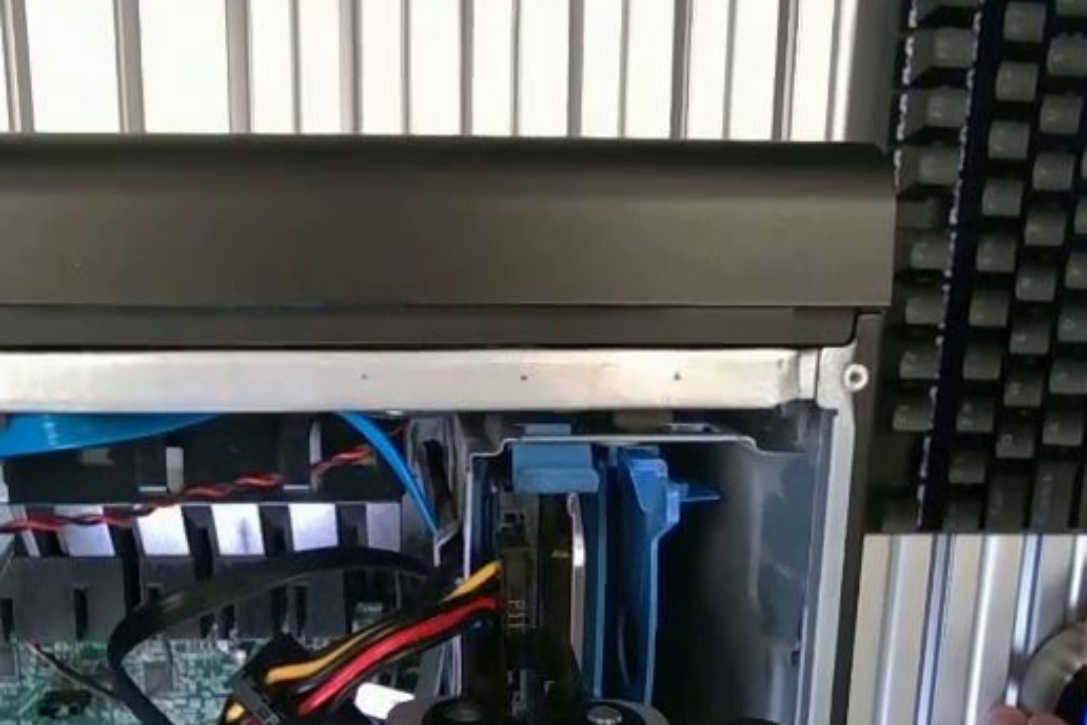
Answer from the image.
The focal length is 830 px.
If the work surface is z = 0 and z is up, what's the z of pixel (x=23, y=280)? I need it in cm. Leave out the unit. 17.7
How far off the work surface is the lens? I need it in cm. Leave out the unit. 32.4
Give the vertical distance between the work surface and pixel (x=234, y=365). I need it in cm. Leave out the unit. 17.6
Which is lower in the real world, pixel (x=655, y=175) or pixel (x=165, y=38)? pixel (x=165, y=38)
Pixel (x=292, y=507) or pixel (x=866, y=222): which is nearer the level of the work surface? pixel (x=292, y=507)
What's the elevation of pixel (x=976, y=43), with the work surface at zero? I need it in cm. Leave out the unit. 3.9
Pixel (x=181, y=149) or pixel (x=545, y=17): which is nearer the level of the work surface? pixel (x=545, y=17)
